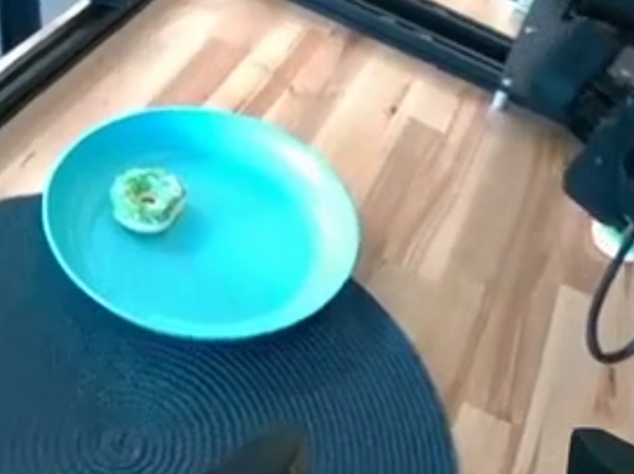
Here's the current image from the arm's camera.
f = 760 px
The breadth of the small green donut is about 0.048 meters.
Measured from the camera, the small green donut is 0.510 meters away.
